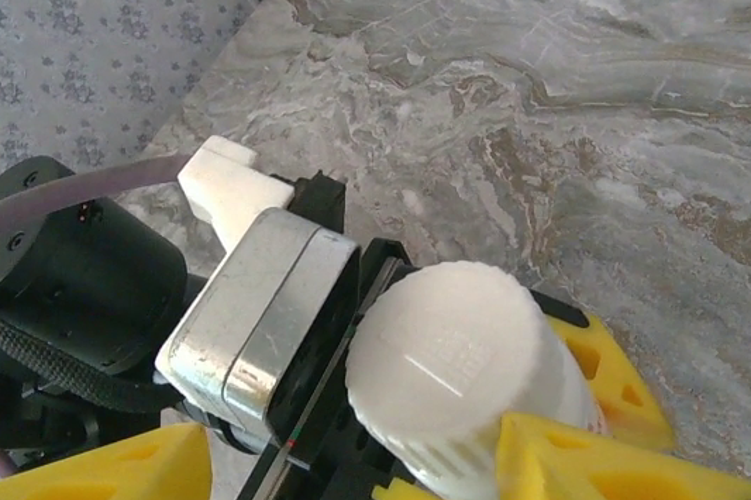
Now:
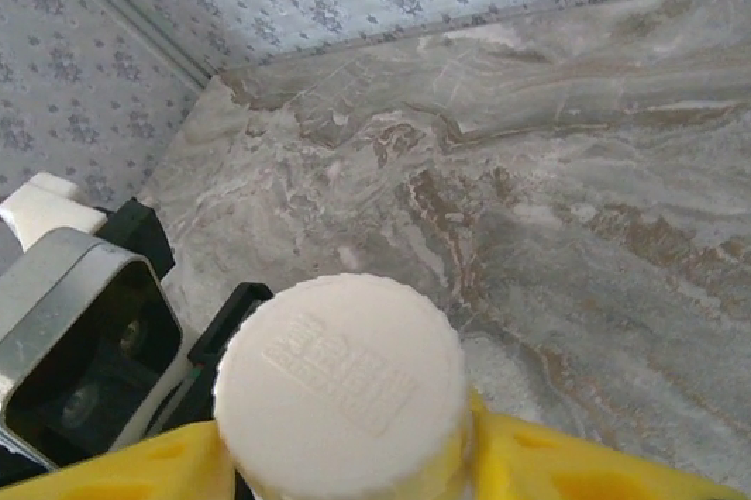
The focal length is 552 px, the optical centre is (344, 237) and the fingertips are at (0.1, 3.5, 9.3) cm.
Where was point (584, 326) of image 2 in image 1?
[656, 308]
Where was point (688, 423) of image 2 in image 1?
[750, 415]
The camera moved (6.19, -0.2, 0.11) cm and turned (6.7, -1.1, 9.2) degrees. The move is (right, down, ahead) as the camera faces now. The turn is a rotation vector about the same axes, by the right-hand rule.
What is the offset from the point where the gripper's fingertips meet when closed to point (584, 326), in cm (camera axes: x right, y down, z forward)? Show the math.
Match in image 1: (656, 308)
Lens distortion: small
With the camera's turn undone = (656, 308) rotated by (-6.7, 1.1, -9.2) degrees = (688, 322)
Disparity in x = 688 - 584 = 104 px
Pixels from centre = 688 - 344 = 344 px
Depth = (focal length * move right - pixels from centre * move ahead) / disparity = (552 * 6.19 - 344 * 0.11) / 104 = (3416.88 - 37.84) / 104 = 3379.04 / 104 = 32.5 cm
Right of the camera = (x - centre x) * depth / focal length = (584 - 344) * 32.5 / 552 = 14.1 cm
Down from the camera = (y - centre y) * depth / focal length = (326 - 237) * 32.5 / 552 = 5.2 cm
From the fingertips = (right, down, depth) - fingertips = (14.1, 5.2, 32.5) - (0.1, 3.5, 9.3) = (14.0, 1.7, 23.2) cm
If I closed now, would that point be between the fingertips? no
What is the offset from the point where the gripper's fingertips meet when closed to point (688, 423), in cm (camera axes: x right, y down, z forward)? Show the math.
Match in image 1: (750, 415)
Lens distortion: small
With the camera's turn undone = (750, 415) rotated by (-6.7, 1.1, -9.2) degrees = (813, 419)
Disparity in x = 813 - 688 = 125 px
Pixels from centre = 813 - 344 = 469 px
Depth = (focal length * move right - pixels from centre * move ahead) / disparity = (552 * 6.19 - 469 * 0.11) / 125 = (3416.88 - 51.59) / 125 = 3365.29 / 125 = 26.9 cm
Right of the camera: about 16.9 cm
Down from the camera: about 9.2 cm
From the fingertips = (right, down, depth) - fingertips = (16.9, 9.2, 26.9) - (0.1, 3.5, 9.3) = (16.8, 5.7, 17.6) cm
If I closed now, would that point be between the fingertips? no
